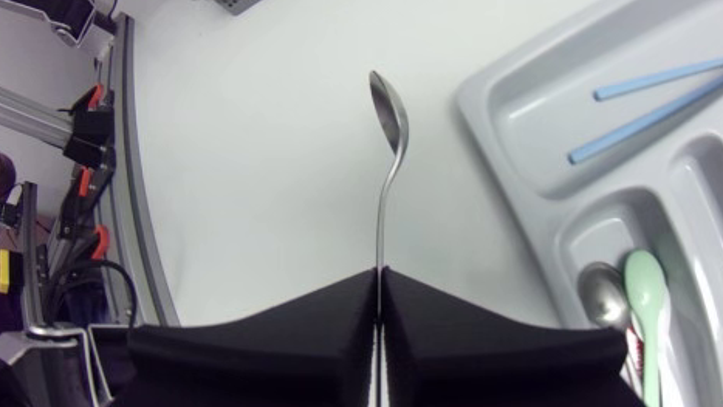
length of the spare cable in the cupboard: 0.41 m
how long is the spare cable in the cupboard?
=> the spare cable is 0.41 m long.
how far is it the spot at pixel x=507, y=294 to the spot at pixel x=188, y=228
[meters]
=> 0.280 metres
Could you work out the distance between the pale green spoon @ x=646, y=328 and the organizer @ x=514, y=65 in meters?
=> 0.163 metres
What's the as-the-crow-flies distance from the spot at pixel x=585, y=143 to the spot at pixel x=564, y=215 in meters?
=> 0.061 metres
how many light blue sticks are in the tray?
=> there are two light blue sticks in the tray.
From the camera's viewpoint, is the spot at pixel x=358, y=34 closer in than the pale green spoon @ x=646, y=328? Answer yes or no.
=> No
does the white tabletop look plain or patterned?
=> plain
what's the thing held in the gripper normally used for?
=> eating or stirring food
